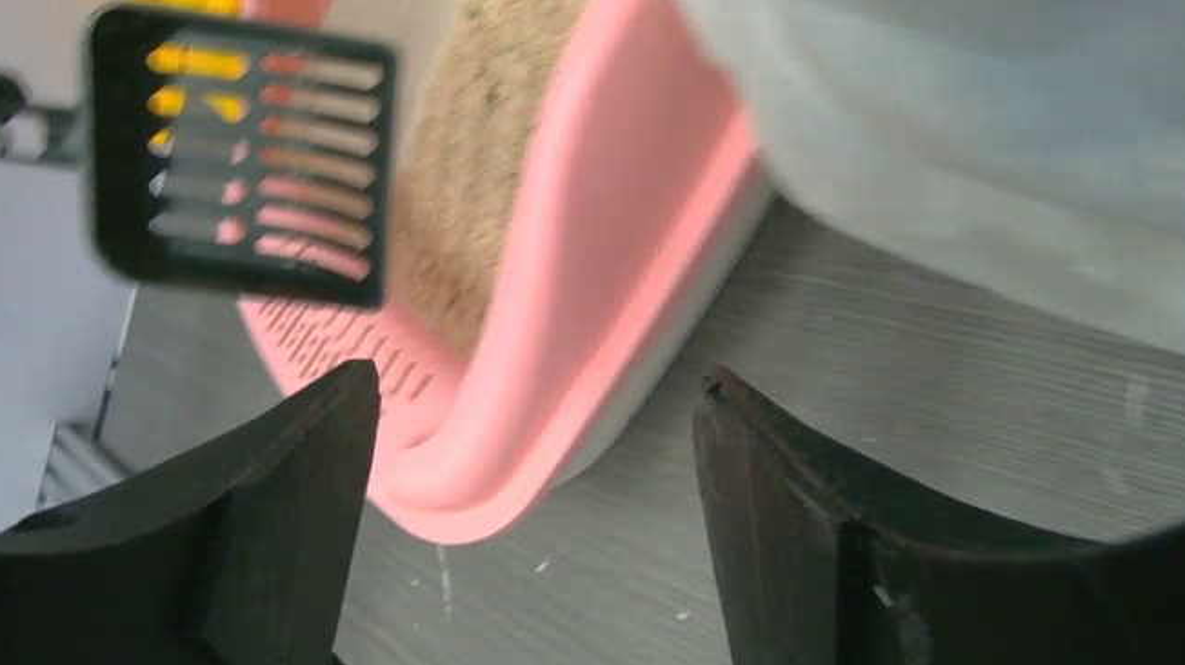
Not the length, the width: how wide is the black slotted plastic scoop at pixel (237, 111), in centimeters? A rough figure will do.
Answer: Probably around 11cm.
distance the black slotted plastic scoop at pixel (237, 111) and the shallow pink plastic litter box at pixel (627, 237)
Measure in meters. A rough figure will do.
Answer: Close to 0.14m.
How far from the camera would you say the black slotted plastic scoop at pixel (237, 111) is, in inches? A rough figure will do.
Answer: Roughly 11in from the viewpoint.
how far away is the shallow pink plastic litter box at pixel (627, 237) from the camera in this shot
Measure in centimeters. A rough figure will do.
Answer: 26cm.
